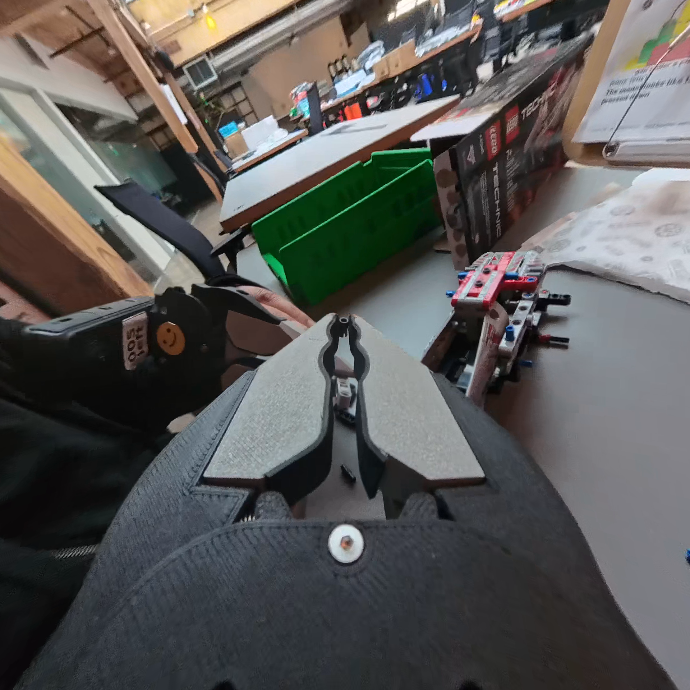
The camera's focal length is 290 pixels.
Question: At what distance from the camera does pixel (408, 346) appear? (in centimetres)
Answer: That's 31.0 cm.

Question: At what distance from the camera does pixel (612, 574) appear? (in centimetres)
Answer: That's 14.5 cm.

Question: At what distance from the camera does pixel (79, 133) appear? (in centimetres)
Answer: That's 424.5 cm.

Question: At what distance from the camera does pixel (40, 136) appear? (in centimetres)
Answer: That's 316.8 cm.

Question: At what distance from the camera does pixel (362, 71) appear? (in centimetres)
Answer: That's 395.6 cm.

